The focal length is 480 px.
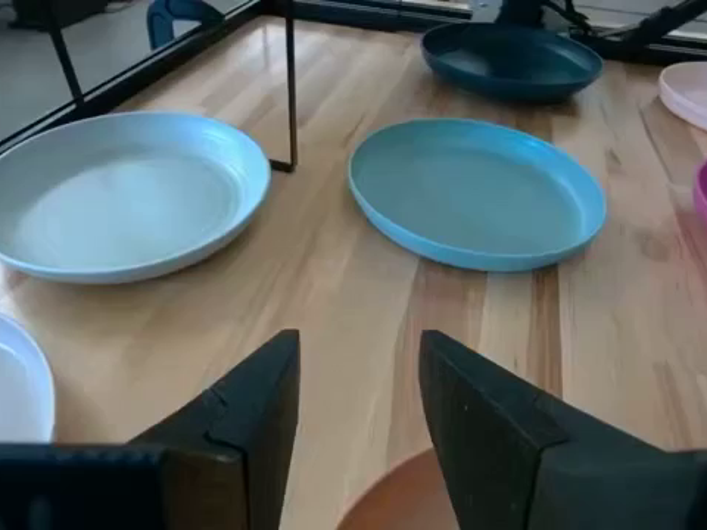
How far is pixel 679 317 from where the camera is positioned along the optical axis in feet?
0.970

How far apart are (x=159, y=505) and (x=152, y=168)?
1.237 feet

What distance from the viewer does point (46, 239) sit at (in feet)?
0.988

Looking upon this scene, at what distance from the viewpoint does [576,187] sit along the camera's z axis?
37.9 cm

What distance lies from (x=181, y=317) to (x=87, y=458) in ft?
0.798

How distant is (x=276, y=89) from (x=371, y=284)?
30.2cm

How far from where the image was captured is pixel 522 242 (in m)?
0.333

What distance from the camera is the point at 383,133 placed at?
40.4cm

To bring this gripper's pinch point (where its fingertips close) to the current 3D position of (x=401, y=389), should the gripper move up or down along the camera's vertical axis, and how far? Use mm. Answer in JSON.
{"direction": "down", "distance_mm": 43}

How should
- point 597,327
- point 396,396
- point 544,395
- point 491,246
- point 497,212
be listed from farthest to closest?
point 497,212 → point 491,246 → point 597,327 → point 396,396 → point 544,395

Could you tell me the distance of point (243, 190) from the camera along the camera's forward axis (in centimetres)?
33.8

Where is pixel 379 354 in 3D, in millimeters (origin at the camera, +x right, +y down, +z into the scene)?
(13, 48, 257)

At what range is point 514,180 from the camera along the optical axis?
15.43 inches

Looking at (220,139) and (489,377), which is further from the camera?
(220,139)

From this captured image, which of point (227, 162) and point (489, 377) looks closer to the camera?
point (489, 377)

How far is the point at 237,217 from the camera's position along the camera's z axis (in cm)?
31.4

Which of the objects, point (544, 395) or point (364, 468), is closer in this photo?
point (544, 395)

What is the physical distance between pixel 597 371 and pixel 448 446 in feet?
0.674

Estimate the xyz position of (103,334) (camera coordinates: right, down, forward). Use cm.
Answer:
(-13.6, 3.8, 25.0)

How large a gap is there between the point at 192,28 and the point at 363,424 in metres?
0.554

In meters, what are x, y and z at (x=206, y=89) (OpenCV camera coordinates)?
(-0.154, -0.184, 0.491)

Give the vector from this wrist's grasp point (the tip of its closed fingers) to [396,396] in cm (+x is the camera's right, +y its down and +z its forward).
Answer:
(1.8, 4.5, 12.8)

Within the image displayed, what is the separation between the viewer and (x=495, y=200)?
0.369m

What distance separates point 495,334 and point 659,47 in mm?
563

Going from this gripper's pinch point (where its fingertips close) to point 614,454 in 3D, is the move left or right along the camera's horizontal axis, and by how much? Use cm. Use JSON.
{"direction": "right", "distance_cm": 2.7}

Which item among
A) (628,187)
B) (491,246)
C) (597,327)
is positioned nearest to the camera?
(597,327)

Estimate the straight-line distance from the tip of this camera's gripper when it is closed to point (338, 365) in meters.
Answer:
0.143
